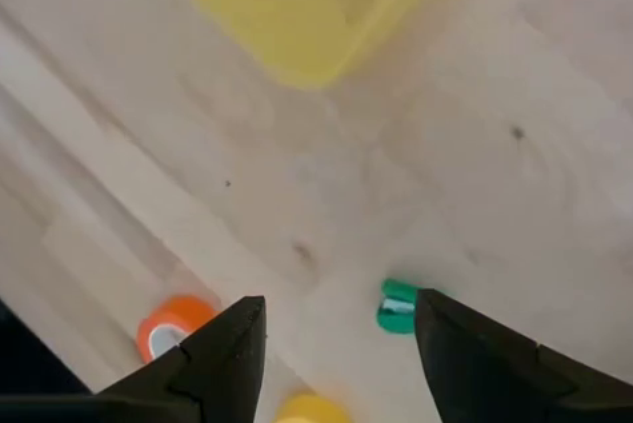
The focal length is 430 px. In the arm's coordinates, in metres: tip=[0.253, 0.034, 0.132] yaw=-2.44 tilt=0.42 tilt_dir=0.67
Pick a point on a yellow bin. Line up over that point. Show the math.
Yellow bin: pixel (293, 36)
Where the gripper would land: (422, 188)
Gap right in the picture ≈ -0.051 m
Gap up in the picture ≈ 0.070 m
Picture right, in the arm's axes = (cos(yaw), sin(yaw)) = (cos(-2.44), sin(-2.44)) = (-0.764, -0.645)
Picture up, in the arm's axes = (-sin(yaw), cos(yaw)) = (0.645, -0.764)
Move = gap right × picture right + gap up × picture up = -0.051 × (-0.764, -0.645) + 0.070 × (0.645, -0.764) = (0.084, -0.021) m
New position = tip + move = (0.253, 0.034) + (0.084, -0.021) = (0.337, 0.013) m
Distance to move = √(0.084² + (-0.021)²) = 0.087 m
Already lined up (within 0.02 m)? 0.087 ≥ 0.02, so no
